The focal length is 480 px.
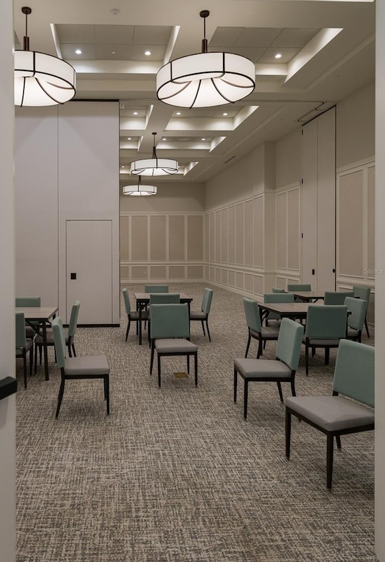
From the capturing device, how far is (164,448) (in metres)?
4.03

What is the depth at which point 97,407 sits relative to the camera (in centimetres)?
505

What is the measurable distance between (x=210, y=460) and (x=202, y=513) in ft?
2.60

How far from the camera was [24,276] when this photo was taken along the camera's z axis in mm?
10229

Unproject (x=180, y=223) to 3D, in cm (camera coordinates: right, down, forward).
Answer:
(-58, -270, 2235)

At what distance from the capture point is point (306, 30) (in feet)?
26.7

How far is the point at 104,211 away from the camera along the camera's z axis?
33.8 ft

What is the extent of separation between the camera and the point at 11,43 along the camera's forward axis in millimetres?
2190

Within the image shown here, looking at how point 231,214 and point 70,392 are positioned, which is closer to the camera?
point 70,392

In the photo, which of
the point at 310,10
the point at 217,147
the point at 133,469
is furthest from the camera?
the point at 217,147

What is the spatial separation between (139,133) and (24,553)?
1273 cm

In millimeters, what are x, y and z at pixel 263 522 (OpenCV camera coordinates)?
(430, 1455, 2914)

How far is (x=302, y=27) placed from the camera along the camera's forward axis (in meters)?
7.44

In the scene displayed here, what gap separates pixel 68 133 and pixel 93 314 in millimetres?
3940

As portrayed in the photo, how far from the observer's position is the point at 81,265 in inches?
408

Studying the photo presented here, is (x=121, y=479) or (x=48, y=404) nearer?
(x=121, y=479)

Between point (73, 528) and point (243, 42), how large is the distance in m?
8.34

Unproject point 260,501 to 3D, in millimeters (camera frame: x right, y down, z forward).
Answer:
(447, 1446, 3174)

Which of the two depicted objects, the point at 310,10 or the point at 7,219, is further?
the point at 310,10

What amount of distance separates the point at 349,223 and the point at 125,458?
821 cm

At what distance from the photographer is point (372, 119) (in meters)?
9.35

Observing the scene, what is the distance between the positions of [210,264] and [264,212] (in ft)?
23.7

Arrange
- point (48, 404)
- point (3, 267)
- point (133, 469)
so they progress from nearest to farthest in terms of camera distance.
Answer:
point (3, 267), point (133, 469), point (48, 404)
